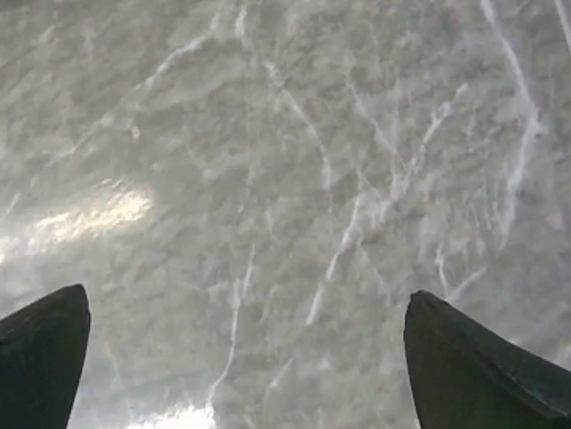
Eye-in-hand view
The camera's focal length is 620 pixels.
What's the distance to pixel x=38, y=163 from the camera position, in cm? ~38.3cm
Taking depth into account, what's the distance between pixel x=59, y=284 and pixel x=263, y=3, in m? ~0.212m
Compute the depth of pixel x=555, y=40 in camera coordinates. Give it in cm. ~36.7cm
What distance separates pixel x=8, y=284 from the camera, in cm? ~38.3cm
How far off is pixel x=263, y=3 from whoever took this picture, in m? ~0.376m
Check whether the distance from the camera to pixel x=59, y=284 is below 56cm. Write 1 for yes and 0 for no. 1
